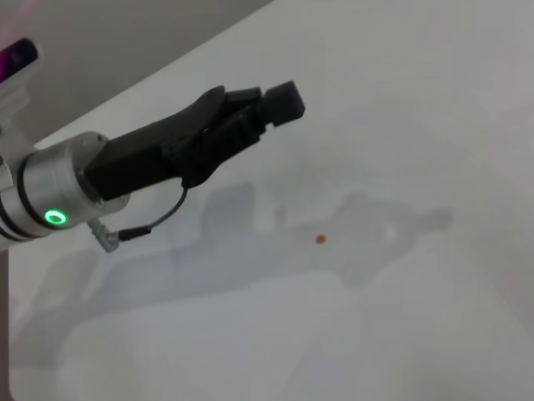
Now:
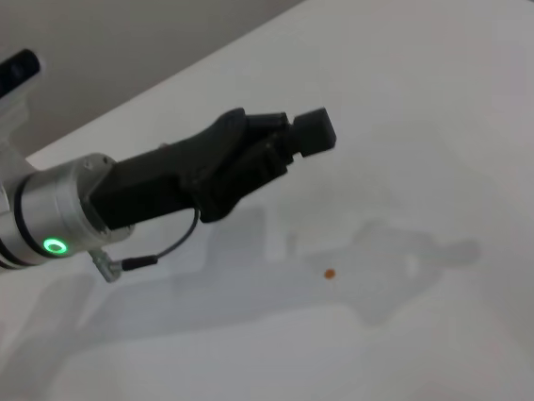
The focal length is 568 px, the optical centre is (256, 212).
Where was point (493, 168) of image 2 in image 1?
[469, 138]
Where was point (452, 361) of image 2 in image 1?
[425, 316]
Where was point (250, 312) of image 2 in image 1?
[242, 279]
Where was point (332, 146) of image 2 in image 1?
[301, 116]
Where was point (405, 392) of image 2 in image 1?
[381, 345]
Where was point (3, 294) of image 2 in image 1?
[15, 272]
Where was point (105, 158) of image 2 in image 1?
[99, 137]
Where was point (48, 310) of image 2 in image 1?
[57, 285]
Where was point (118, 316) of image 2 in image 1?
[121, 287]
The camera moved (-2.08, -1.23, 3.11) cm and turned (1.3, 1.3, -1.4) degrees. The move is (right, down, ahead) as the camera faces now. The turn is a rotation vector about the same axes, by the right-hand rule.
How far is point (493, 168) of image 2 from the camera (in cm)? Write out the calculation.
In image 1: (469, 138)
Lens distortion: small
With the camera's turn undone = (469, 138) rotated by (-1.3, -1.3, 1.4) degrees = (455, 157)
Shift in x = 455 - 493 = -38 px
Pixels from centre = 455 - 256 = 199 px
Depth = (focal length * move right - pixels from centre * move ahead) / shift = (568 * (-2.08) - 199 * 3.11) / (-38) = (-1181.44 - 618.89) / (-38) = -1800.33 / (-38) = 47.4 cm
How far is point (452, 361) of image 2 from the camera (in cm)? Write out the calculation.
In image 1: (425, 316)
Lens distortion: small
With the camera's turn undone = (425, 316) rotated by (-1.3, -1.3, 1.4) degrees = (409, 333)
Shift in x = 409 - 452 = -43 px
Pixels from centre = 409 - 256 = 153 px
Depth = (focal length * move right - pixels from centre * move ahead) / shift = (568 * (-2.08) - 153 * 3.11) / (-43) = (-1181.44 - 475.83) / (-43) = -1657.27 / (-43) = 38.5 cm
